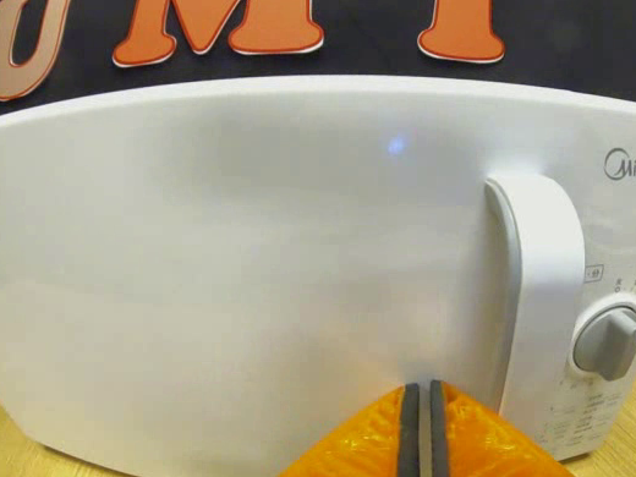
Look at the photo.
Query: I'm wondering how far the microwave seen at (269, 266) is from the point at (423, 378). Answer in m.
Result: about 0.077 metres
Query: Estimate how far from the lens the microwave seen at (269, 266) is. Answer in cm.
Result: about 13.3 centimetres
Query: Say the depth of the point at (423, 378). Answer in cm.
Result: about 14.2 centimetres
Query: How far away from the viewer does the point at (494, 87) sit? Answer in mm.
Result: about 111 millimetres
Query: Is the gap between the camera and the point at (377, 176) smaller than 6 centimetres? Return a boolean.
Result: false
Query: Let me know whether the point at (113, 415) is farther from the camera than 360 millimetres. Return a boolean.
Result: false
